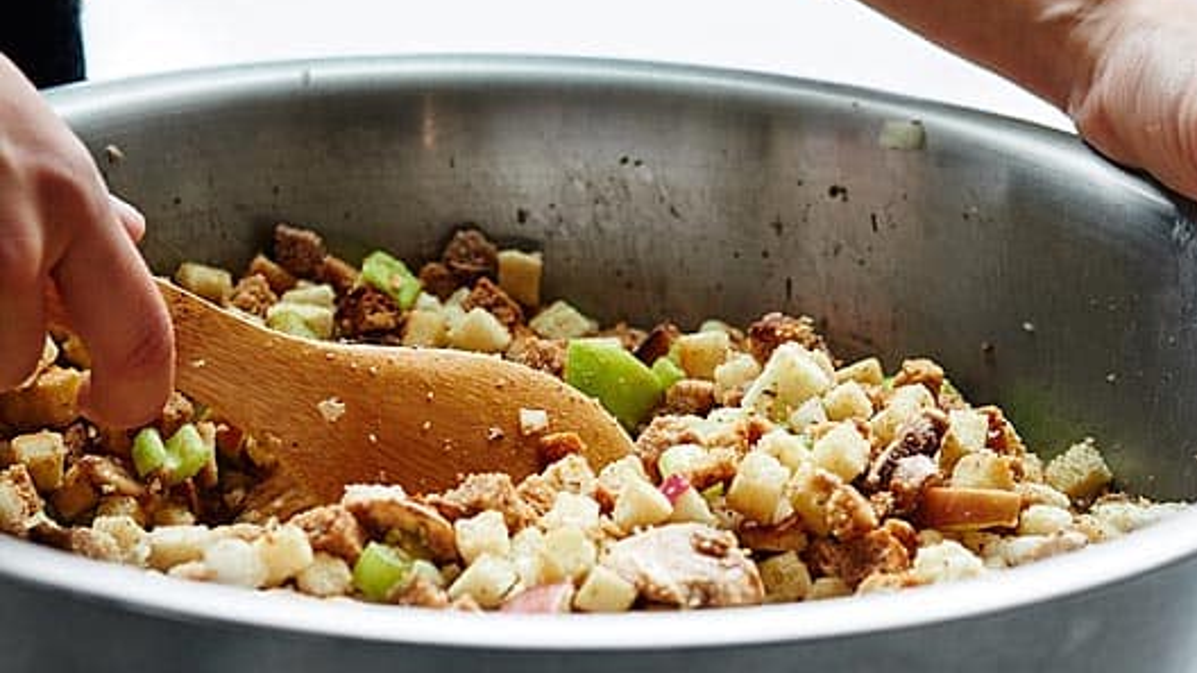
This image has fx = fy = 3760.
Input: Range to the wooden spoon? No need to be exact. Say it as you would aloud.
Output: one hundred six centimetres
